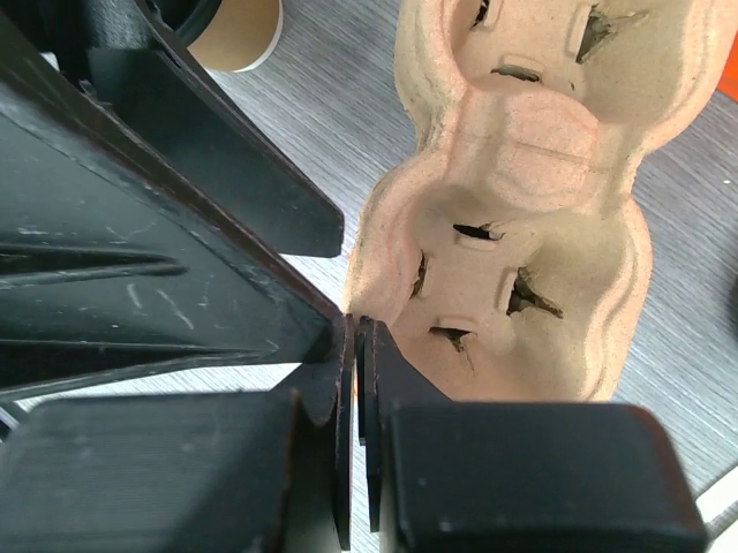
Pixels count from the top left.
Question: Work out how far the spot at (43, 307) is from the camera's viewpoint.
Answer: 8.4 centimetres

Question: the depth at the spot at (113, 361)?
Answer: 9.0 centimetres

Question: Is the gap between the camera and the spot at (619, 16) smaller than 40 centimetres?
Answer: yes

Question: Can you tell how far the spot at (504, 271) is from the camera?
Answer: 18.3 centimetres

